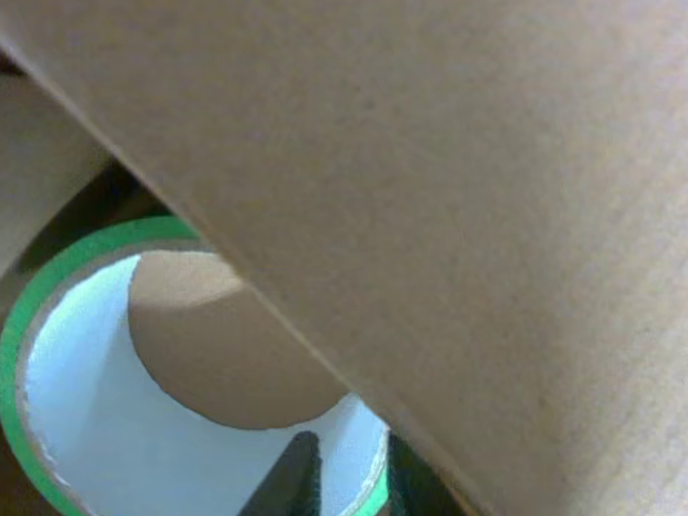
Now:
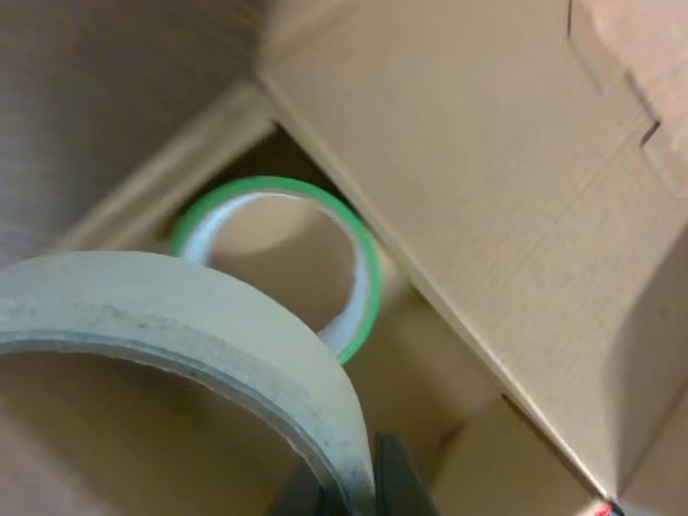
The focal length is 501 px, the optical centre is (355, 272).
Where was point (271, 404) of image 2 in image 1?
moved
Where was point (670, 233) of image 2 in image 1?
out of view
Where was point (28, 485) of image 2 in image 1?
out of view
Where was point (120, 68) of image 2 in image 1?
out of view
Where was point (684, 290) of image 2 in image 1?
out of view
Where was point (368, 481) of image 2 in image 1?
on the gripper
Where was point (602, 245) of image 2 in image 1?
out of view
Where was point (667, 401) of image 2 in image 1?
out of view
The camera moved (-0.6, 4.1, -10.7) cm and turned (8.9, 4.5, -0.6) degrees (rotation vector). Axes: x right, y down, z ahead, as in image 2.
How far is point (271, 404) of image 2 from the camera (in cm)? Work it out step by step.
Same point in image 1: it moved, so can't triangulate
Depth ≈ 6.3 cm
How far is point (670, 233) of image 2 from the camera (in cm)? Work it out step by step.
Same point in image 1: out of view, so can't triangulate
Depth ≈ 19.8 cm
